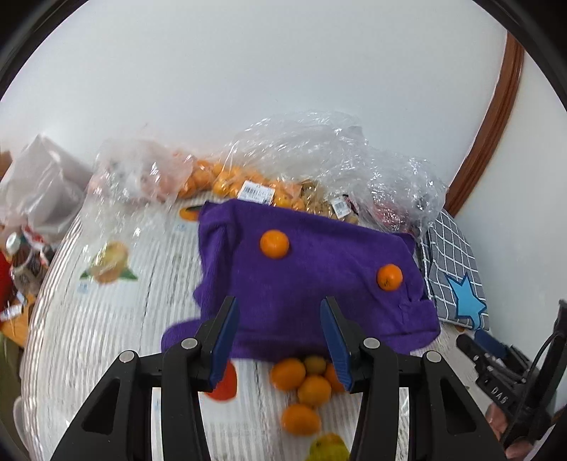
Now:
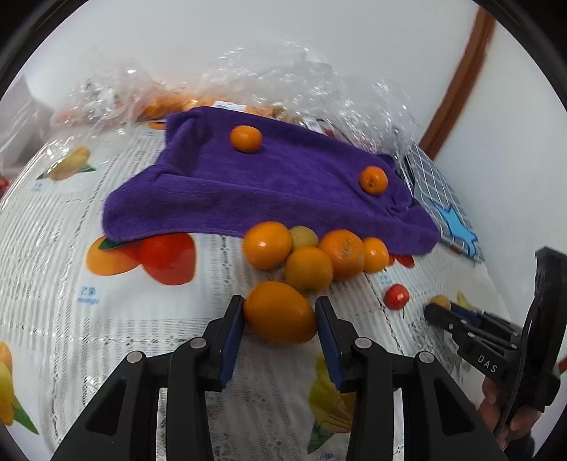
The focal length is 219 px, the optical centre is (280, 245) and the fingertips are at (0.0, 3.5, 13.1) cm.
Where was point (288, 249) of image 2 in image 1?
[303, 376]
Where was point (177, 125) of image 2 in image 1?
[209, 236]
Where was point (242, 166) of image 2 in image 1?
[272, 279]
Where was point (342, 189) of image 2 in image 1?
[358, 290]
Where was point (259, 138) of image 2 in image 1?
[287, 246]
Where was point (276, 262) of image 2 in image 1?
[294, 385]
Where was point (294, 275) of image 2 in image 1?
[304, 398]
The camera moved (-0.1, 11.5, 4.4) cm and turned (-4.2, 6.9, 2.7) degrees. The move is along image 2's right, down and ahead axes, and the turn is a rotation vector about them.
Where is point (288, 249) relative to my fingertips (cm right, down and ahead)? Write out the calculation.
Same point in image 1: (303, 376)
Lens distortion: too large to triangulate
Estimated depth ≈ 15.0 cm
Right of the camera = (x - centre x) × depth / focal length = (288 - 280) × 15.0 / 219 = 0.5 cm
Down from the camera = (y - centre y) × depth / focal length = (249 - 245) × 15.0 / 219 = 0.3 cm
Offset = (right, down, depth) - fingertips = (0.5, 0.3, 15.0) - (0.0, 3.5, 13.1) = (0.5, -3.2, 1.9) cm
Between the fingers? no
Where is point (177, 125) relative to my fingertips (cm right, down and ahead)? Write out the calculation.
Same point in image 1: (209, 236)
Lens distortion: too large to triangulate
Estimated depth ≈ 20.4 cm
Right of the camera ≈ -11.9 cm
Down from the camera ≈ -13.8 cm
Offset = (right, down, depth) - fingertips = (-11.9, -13.8, 20.4) - (0.0, 3.5, 13.1) = (-11.9, -17.3, 7.3) cm
Between the fingers? no
